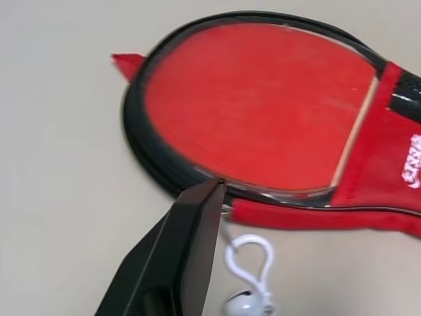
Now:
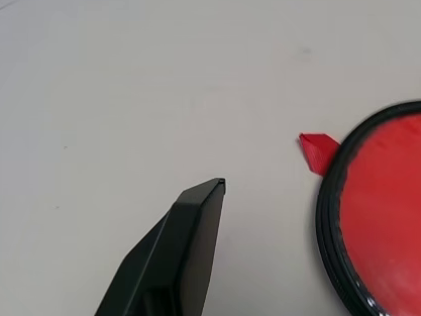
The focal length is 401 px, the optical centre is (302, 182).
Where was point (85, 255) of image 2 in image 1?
[62, 190]
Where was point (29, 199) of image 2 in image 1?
[12, 139]
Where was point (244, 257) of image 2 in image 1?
hidden
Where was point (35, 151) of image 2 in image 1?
[19, 99]
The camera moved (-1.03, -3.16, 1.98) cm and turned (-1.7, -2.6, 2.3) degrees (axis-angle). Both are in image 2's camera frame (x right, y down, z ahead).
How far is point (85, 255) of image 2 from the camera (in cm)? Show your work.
In image 1: (62, 190)
Lens distortion: small
Corrected for the turn = (62, 190) rotated by (1.7, 2.6, -2.3) degrees = (86, 187)
Shift in y = 187 - 255 = -68 px
Pixels from centre = 187 - 182 = 5 px
Depth = (focal length * move down - pixels from centre * move ahead) / shift = (401 * (-3.16) - 5 * 1.98) / (-68) = (-1267.16 - 9.9) / (-68) = -1277.06 / (-68) = 18.8 cm
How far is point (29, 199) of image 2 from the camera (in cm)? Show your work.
In image 1: (12, 139)
Lens distortion: small
Corrected for the turn = (12, 139) rotated by (1.7, 2.6, -2.3) degrees = (36, 139)
Shift in y = 139 - 199 = -60 px
Pixels from centre = 139 - 182 = -43 px
Depth = (focal length * move down - pixels from centre * move ahead) / shift = (401 * (-3.16) - (-43) * 1.98) / (-60) = (-1267.16 - (-85.14)) / (-60) = -1182.02 / (-60) = 19.7 cm
